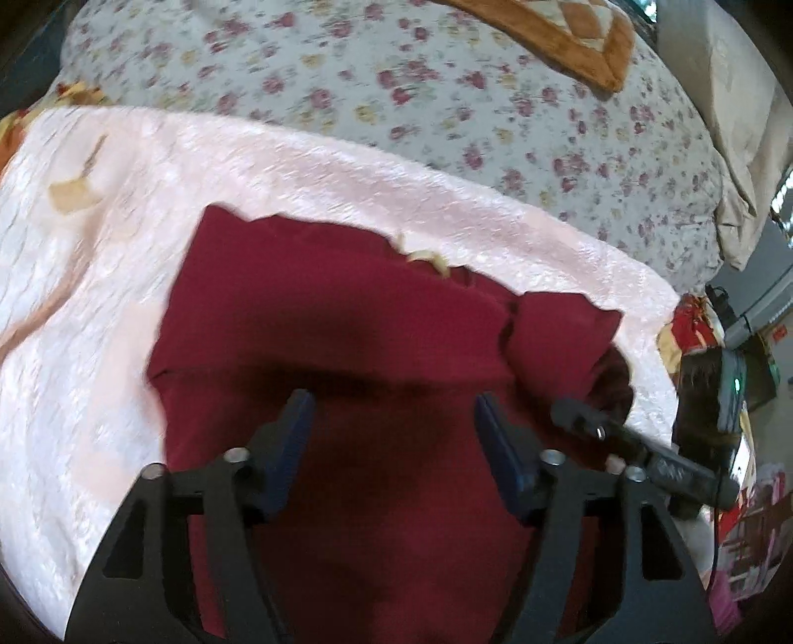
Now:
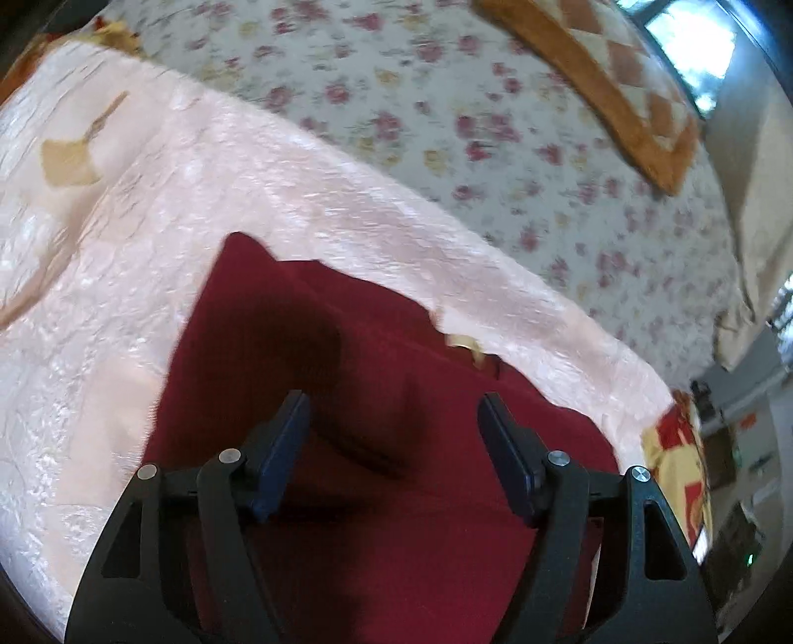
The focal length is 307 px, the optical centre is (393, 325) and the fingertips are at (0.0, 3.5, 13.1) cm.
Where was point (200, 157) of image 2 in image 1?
[176, 164]
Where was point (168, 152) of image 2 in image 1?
[150, 167]
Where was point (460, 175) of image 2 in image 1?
[391, 119]
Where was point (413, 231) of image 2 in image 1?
[356, 173]
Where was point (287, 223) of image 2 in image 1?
[254, 194]
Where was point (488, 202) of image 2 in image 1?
[422, 134]
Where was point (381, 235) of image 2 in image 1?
[331, 183]
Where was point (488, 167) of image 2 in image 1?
[415, 106]
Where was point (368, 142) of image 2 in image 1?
[306, 115]
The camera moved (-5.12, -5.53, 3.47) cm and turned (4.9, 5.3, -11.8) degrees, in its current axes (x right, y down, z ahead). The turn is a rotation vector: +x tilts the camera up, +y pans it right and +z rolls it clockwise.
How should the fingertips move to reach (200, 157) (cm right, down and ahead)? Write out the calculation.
Match in image 1: (176, 164)
Lens distortion: too large to triangulate
Estimated depth ≈ 19.1 cm
Right of the camera ≈ -16.2 cm
Down from the camera ≈ -14.1 cm
Offset = (right, down, depth) − fingertips = (-16.2, -14.1, 19.1) − (0.0, 3.5, 13.1) = (-16.2, -17.6, 6.0) cm
Between the fingers? no
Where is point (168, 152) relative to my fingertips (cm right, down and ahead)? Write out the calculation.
Match in image 1: (150, 167)
Lens distortion: too large to triangulate
Estimated depth ≈ 17.1 cm
Right of the camera ≈ -18.6 cm
Down from the camera ≈ -14.3 cm
Offset = (right, down, depth) − fingertips = (-18.6, -14.3, 17.1) − (0.0, 3.5, 13.1) = (-18.6, -17.8, 4.0) cm
Between the fingers? no
